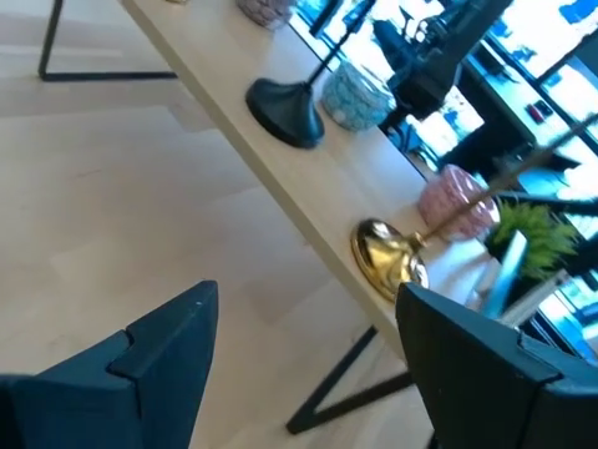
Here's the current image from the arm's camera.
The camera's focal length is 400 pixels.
What's the z-distance of the surface at (x=246, y=382) from the camera, in centimetres?

33.1 cm

The surface at (x=246, y=382) is how far from the surface at (x=419, y=62), in centimetres?

54.8 cm

Which is farther from the spot the photo was taken from, the surface at (x=107, y=164) or the surface at (x=410, y=384)?

the surface at (x=107, y=164)

What is the true 3D distance from the surface at (x=410, y=384) to the surface at (x=171, y=155), in centimetres?

32.6 cm

Tell me which of the surface at (x=419, y=62) and the surface at (x=171, y=155) sits nearer to the lens.

the surface at (x=171, y=155)

